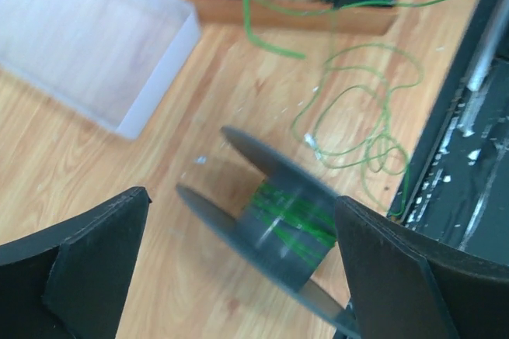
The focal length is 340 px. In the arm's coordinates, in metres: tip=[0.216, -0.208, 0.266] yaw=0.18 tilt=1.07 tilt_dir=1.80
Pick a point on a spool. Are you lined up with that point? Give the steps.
Spool: pixel (250, 232)
Going straight down, the gripper lands at: (253, 209)
Gap right in the image ~ -0.002 m
Gap up in the image ~ -0.017 m
Image right, in the arm's axes = (cos(yaw), sin(yaw)) = (cos(0.18), sin(0.18)) = (0.984, 0.179)
Image up, in the arm's axes = (-sin(yaw), cos(yaw)) = (-0.179, 0.984)
Move = gap right * image right + gap up * image up = -0.002 * (0.984, 0.179) + (-0.017) * (-0.179, 0.984) = (0.001, -0.017) m
Target = tip + move = (0.216, -0.208) + (0.001, -0.017) = (0.217, -0.225) m
Distance to move = sqrt(0.001**2 + (-0.017)**2) = 0.017 m
Lined up (within 0.02 m)? 0.017 < 0.02, so yes
